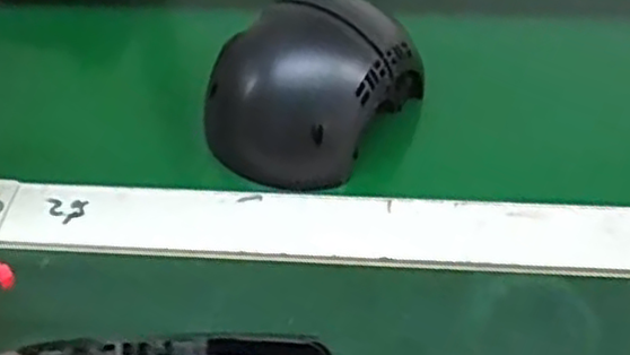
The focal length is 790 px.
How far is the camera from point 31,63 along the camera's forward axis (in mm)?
593

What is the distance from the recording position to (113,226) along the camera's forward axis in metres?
0.386

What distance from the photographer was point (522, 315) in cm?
34.8

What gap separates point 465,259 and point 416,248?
0.077 ft

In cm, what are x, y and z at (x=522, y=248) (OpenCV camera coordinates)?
(9.6, 3.3, 37.3)

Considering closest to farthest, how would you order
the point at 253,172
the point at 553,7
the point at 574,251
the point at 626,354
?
the point at 626,354, the point at 574,251, the point at 253,172, the point at 553,7

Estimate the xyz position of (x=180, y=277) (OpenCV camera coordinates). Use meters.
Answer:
(-0.062, 0.046, 0.363)

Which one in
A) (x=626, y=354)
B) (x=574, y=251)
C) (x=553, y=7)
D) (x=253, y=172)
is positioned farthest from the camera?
(x=553, y=7)

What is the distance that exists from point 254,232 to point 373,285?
0.064 meters

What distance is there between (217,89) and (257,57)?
1.11 inches

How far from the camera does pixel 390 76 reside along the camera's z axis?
407mm

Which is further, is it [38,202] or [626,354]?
[38,202]

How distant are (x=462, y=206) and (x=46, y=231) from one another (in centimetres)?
20.4

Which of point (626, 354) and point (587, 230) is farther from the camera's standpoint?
point (587, 230)

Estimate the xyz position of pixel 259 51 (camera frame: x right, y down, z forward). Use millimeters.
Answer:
(-29, -66, 414)

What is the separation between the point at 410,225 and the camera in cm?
38.5

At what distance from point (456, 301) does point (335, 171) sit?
9.6cm

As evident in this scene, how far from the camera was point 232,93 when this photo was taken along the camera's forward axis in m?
0.418

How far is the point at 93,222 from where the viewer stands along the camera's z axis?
390 mm

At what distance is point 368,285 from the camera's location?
0.362 metres

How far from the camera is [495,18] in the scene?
551mm

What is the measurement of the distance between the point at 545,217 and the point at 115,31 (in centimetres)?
39.7
